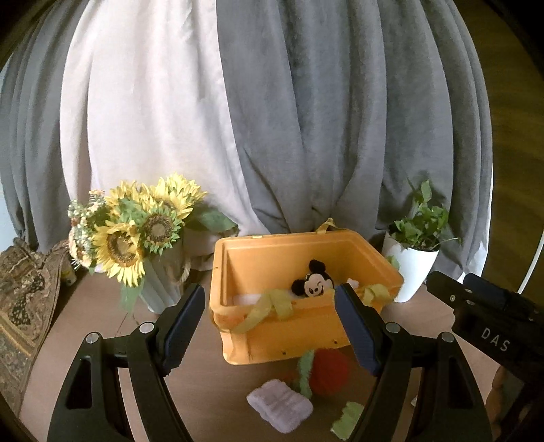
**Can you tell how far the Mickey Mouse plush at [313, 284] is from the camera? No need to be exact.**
40 centimetres.

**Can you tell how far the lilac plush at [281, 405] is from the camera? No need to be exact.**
20 centimetres.

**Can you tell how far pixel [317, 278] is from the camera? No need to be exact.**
40 centimetres.

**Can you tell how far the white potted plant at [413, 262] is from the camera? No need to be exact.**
35 centimetres.

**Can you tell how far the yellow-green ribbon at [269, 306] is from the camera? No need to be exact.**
23 centimetres.

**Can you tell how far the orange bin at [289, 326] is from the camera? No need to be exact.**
28 centimetres.

